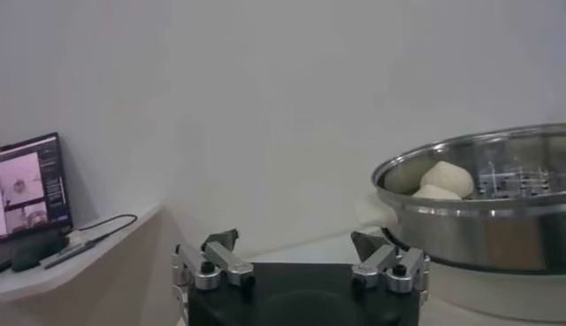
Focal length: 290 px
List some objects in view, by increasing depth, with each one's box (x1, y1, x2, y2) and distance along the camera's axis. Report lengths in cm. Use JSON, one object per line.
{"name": "metal steamer pot", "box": [372, 124, 566, 275], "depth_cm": 25.3}
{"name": "white steamed bun", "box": [413, 184, 462, 200], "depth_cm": 42.6}
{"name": "white steamed bun", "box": [420, 161, 474, 198], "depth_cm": 45.0}
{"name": "black pen with cable", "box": [44, 213, 138, 269], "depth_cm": 52.4}
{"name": "computer monitor", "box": [0, 133, 73, 241], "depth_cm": 75.4}

